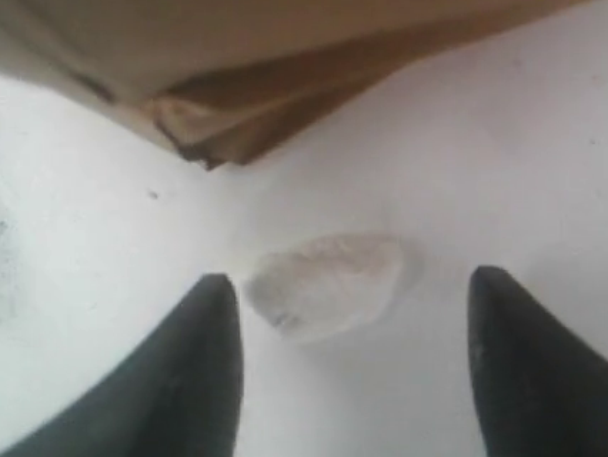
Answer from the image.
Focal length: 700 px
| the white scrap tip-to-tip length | 3.4 centimeters |
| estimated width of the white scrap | 1.9 centimeters |
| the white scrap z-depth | 13.8 centimeters |
